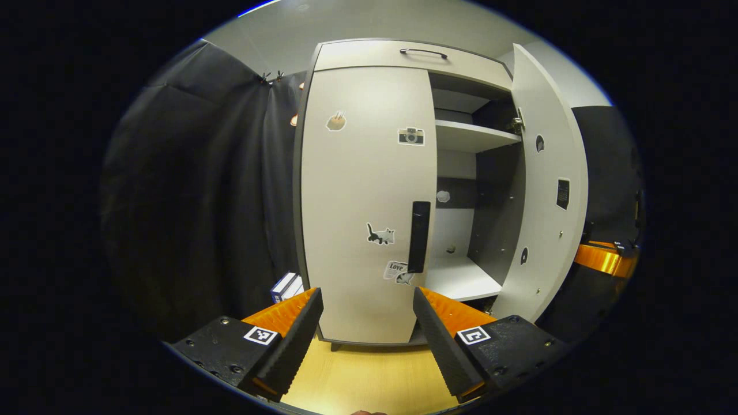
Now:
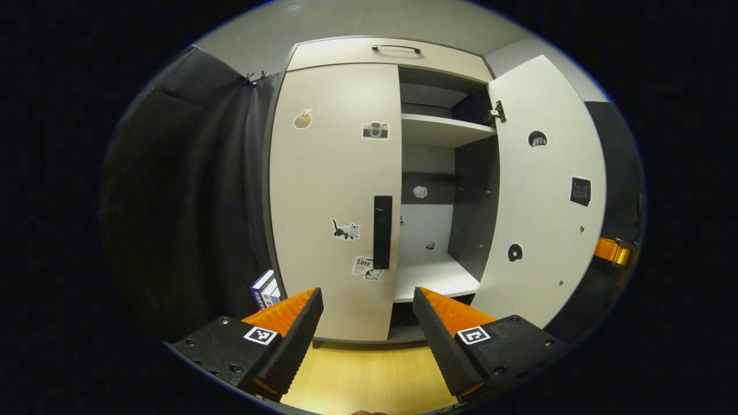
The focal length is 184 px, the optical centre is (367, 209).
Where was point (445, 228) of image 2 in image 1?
[465, 232]
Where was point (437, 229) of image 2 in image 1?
[458, 233]
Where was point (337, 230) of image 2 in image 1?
[371, 235]
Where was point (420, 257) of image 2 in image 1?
[440, 260]
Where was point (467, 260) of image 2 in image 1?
[488, 263]
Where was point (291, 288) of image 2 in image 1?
hidden
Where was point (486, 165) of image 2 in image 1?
[509, 171]
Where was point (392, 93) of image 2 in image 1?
[425, 98]
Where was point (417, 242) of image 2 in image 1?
[438, 246]
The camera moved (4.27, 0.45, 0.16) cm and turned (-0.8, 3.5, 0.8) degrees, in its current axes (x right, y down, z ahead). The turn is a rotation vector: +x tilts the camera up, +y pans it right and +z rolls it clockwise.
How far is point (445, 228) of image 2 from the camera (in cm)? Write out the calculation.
Match in image 1: (465, 232)
Lens distortion: too large to triangulate
Estimated depth ≈ 63.4 cm
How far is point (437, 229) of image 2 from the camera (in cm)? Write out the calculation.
Match in image 1: (458, 233)
Lens distortion: too large to triangulate
Estimated depth ≈ 63.4 cm
